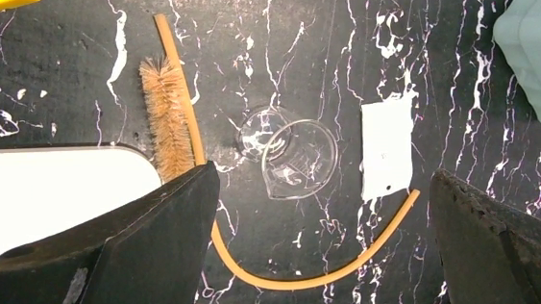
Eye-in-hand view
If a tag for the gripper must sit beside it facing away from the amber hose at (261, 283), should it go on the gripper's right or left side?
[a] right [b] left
[a] right
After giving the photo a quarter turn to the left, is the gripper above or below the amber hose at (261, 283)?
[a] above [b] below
[a] above
